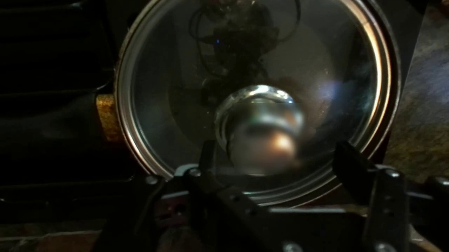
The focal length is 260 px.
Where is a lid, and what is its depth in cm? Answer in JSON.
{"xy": [209, 49], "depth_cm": 16.8}
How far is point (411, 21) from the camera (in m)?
0.247
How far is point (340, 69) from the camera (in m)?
0.178
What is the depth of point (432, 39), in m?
0.259
